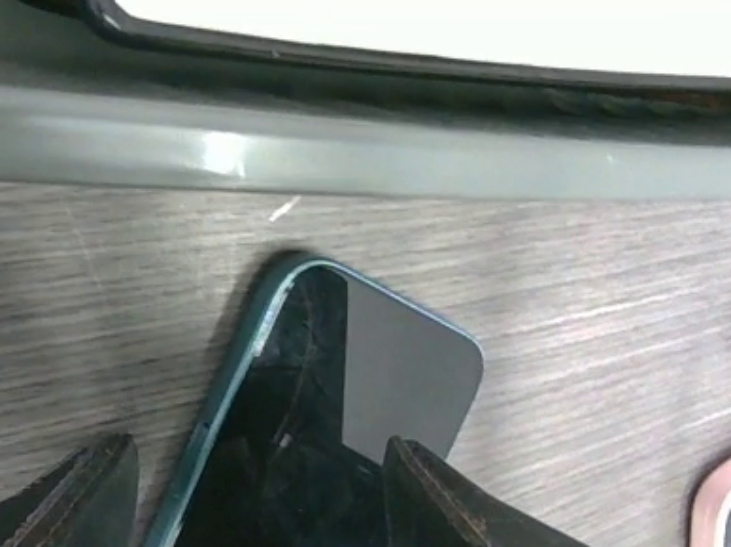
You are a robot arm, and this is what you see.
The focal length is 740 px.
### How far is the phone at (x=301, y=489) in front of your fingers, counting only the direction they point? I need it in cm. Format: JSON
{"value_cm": 0.6}

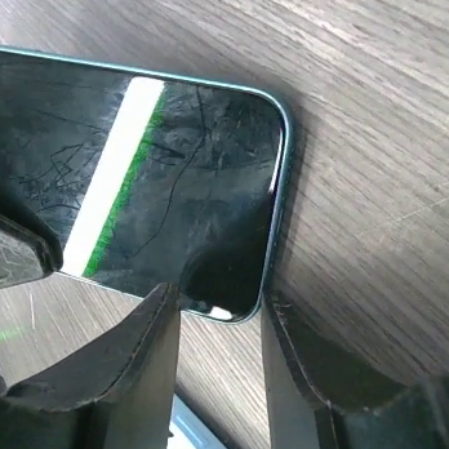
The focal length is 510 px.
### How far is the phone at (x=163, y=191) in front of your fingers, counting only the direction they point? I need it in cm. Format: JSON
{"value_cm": 2.6}

